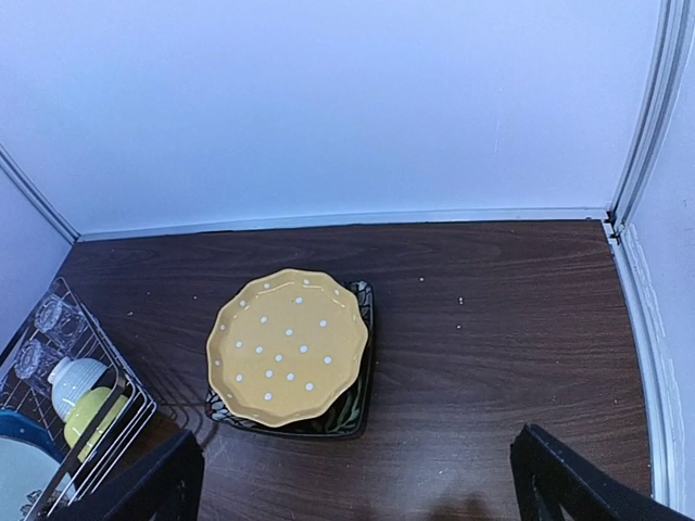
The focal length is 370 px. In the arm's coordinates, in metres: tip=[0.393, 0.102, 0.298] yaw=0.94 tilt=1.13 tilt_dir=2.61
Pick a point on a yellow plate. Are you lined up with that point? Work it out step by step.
Yellow plate: at (286, 342)
Where the gripper would land, going straight down: (424, 498)
Gap right in the picture ≈ -0.142 m
Gap up in the picture ≈ 0.180 m
Picture right, in the arm's axes = (cos(yaw), sin(yaw)) = (cos(0.94), sin(0.94)) = (0.590, 0.808)
Picture up, in the arm's axes = (-sin(yaw), cos(yaw)) = (-0.808, 0.590)
Move = gap right × picture right + gap up × picture up = -0.142 × (0.590, 0.808) + 0.180 × (-0.808, 0.590) = (-0.229, -0.009) m
Target = tip + move = (0.393, 0.102) + (-0.229, -0.009) = (0.164, 0.093) m
Length of the move = √((-0.229)² + (-0.009)²) = 0.229 m
Lined up (within 0.02 m)? 0.229 ≥ 0.02, so no
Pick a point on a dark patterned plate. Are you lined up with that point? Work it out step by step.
Dark patterned plate: at (343, 422)
Where the gripper would land, going straight down: (424, 498)
Gap right in the picture ≈ -0.075 m
Gap up in the picture ≈ 0.082 m
Picture right, in the arm's axes = (cos(yaw), sin(yaw)) = (cos(0.94), sin(0.94)) = (0.590, 0.808)
Picture up, in the arm's axes = (-sin(yaw), cos(yaw)) = (-0.808, 0.590)
Move = gap right × picture right + gap up × picture up = -0.075 × (0.590, 0.808) + 0.082 × (-0.808, 0.590) = (-0.111, -0.012) m
Target = tip + move = (0.393, 0.102) + (-0.111, -0.012) = (0.282, 0.090) m
Length of the move = √((-0.111)² + (-0.012)²) = 0.112 m
Lined up (within 0.02 m)? 0.112 ≥ 0.02, so no
